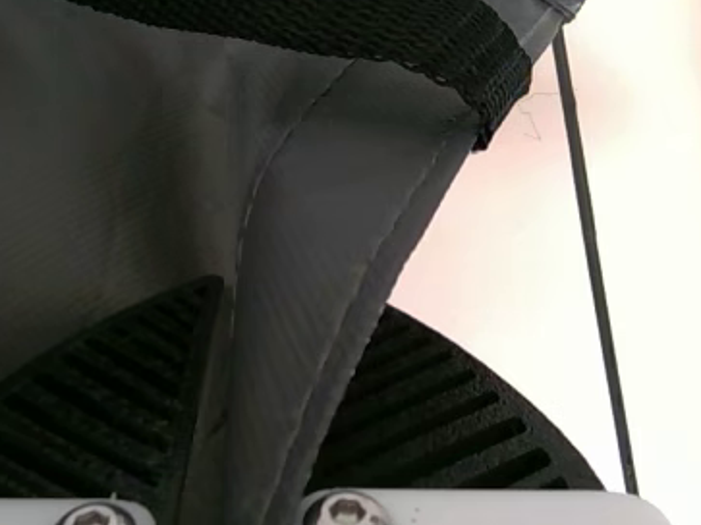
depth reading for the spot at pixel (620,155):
0.618 m
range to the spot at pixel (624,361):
0.595 m
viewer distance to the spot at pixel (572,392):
0.549 m
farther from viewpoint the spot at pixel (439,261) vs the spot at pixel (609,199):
the spot at pixel (609,199)
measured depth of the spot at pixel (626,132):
0.628 m
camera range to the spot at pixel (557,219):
0.555 m
